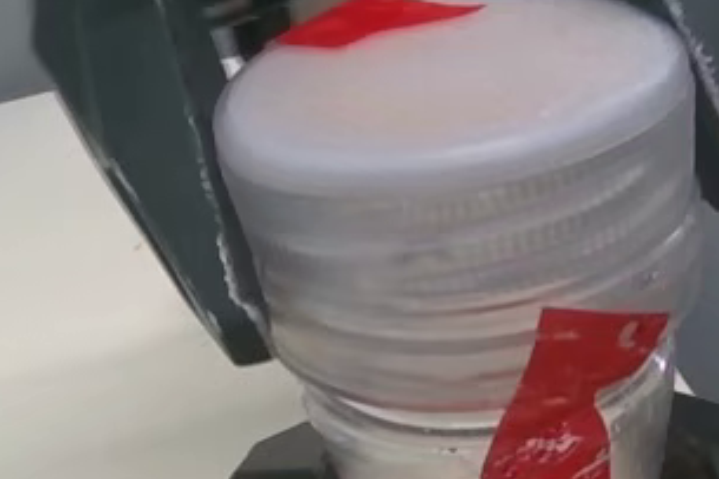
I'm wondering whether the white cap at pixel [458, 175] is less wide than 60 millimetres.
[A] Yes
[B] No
A
